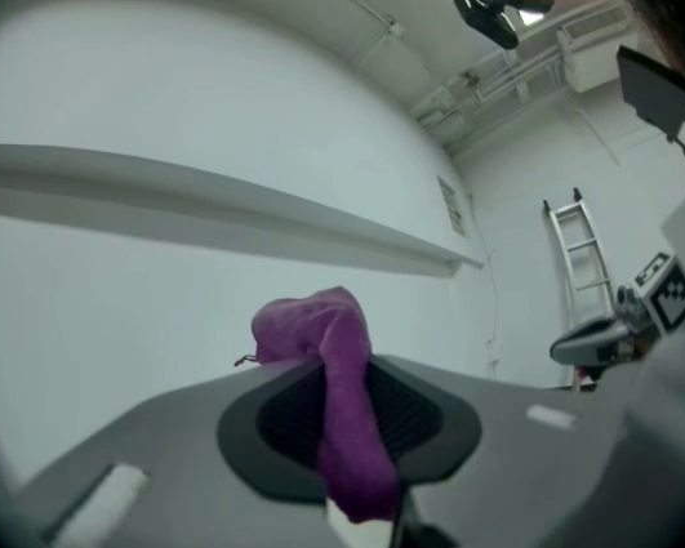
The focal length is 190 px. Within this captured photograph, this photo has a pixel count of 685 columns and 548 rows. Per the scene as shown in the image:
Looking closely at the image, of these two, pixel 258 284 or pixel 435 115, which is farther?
pixel 435 115

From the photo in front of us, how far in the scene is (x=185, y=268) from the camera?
0.42 meters

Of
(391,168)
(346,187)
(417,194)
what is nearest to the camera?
(346,187)

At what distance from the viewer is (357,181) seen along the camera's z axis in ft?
2.21

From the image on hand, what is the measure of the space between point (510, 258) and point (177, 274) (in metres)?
2.31

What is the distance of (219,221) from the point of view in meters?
0.49

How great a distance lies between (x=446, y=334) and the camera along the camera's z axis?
1.22 metres

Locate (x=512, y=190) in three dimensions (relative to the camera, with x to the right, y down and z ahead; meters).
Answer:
(1.695, -0.808, 1.478)

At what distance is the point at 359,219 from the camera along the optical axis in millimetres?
656

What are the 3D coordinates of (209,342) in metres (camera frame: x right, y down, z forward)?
(-0.345, 0.183, 0.437)

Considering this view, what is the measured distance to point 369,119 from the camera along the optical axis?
0.88 m

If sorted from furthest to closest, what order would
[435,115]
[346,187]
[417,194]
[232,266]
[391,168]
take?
1. [435,115]
2. [417,194]
3. [391,168]
4. [346,187]
5. [232,266]

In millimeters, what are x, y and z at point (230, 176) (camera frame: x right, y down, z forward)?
(-259, -225, 380)

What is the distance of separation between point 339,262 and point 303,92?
723 millimetres

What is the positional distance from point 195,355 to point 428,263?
1282mm

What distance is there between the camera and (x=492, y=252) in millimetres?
1660

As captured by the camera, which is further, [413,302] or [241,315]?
[413,302]

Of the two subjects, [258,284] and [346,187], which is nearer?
[258,284]

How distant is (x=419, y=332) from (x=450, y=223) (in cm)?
80.0

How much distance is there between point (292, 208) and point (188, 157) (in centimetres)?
30.3

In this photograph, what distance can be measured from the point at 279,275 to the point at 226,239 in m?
0.19

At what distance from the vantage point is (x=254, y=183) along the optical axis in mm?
419

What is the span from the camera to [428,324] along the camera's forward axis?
1092mm
